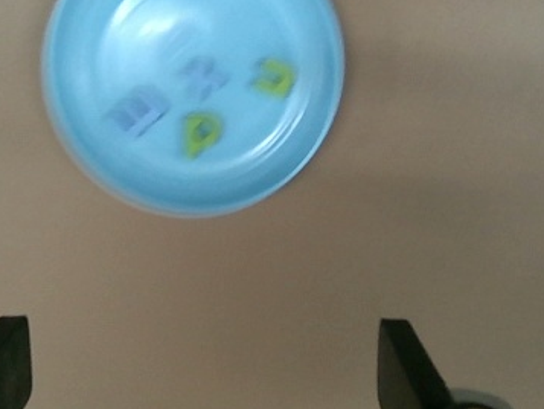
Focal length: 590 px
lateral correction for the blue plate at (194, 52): left
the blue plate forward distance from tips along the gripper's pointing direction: 260 mm
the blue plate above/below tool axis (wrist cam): up: 93 mm
